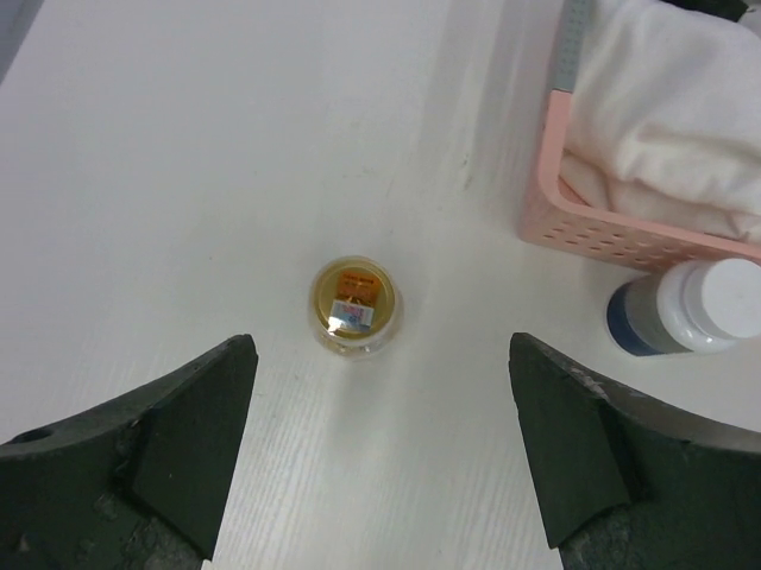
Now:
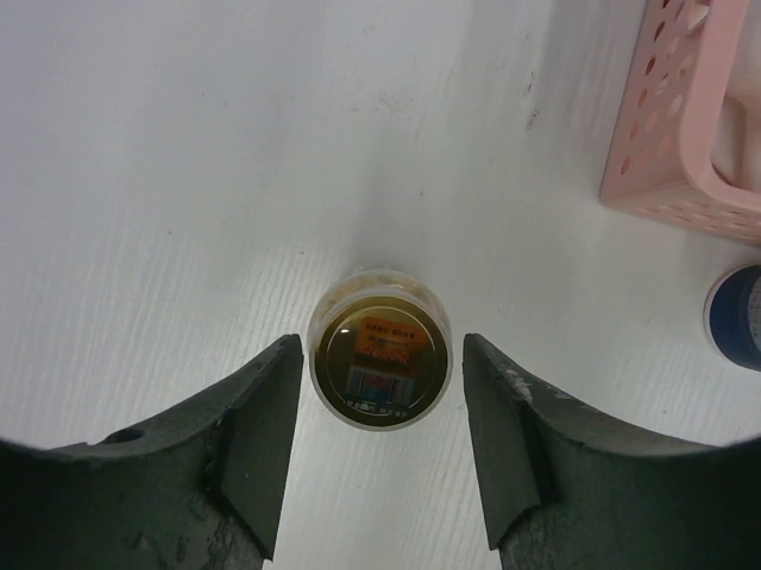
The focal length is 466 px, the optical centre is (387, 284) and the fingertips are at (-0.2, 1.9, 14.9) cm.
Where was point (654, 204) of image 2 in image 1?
[546, 230]
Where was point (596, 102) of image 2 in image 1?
[511, 172]
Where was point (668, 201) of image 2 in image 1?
[550, 224]
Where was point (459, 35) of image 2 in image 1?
[416, 129]
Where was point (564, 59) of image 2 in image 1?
[488, 145]
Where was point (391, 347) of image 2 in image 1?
[359, 288]
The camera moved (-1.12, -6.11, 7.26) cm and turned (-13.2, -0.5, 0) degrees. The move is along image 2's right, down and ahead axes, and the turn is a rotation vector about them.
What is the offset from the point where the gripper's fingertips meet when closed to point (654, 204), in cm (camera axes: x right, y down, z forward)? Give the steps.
Same point in image 1: (546, 230)
Lens distortion: small
With the camera's turn undone = (546, 230) rotated by (13.2, 0.5, 0) degrees = (560, 116)
Disparity in x = 560 - 654 = -94 px
Pixels from centre = 560 - 387 = 173 px
Depth = (focal length * move right - pixels from centre * move ahead) / disparity = (466 * (-1.12) - 173 * 7.26) / (-94) = (-521.92 - 1255.98) / (-94) = -1777.9 / (-94) = 18.9 cm
Right of the camera ≈ 11.0 cm
Down from the camera ≈ -3.3 cm
From the fingertips = (right, down, depth) - fingertips = (11.0, -3.3, 18.9) - (-0.2, 1.9, 14.9) = (11.2, -5.2, 4.0) cm
Between the fingers? no
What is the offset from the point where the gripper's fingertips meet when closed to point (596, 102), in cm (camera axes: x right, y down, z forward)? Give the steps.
Same point in image 1: (511, 172)
Lens distortion: small
With the camera's turn undone = (511, 172) rotated by (13.2, 0.5, 0) degrees = (527, 49)
Disparity in x = 527 - 596 = -69 px
Pixels from centre = 527 - 387 = 140 px
Depth = (focal length * move right - pixels from centre * move ahead) / disparity = (466 * (-1.12) - 140 * 7.26) / (-69) = (-521.92 - 1016.4) / (-69) = -1538.32 / (-69) = 22.3 cm
Right of the camera = (x - centre x) * depth / focal length = (596 - 387) * 22.3 / 466 = 10.0 cm
Down from the camera = (y - centre y) * depth / focal length = (102 - 284) * 22.3 / 466 = -8.7 cm
From the fingertips = (right, down, depth) - fingertips = (10.0, -8.7, 22.3) - (-0.2, 1.9, 14.9) = (10.2, -10.6, 7.4) cm
Between the fingers? no
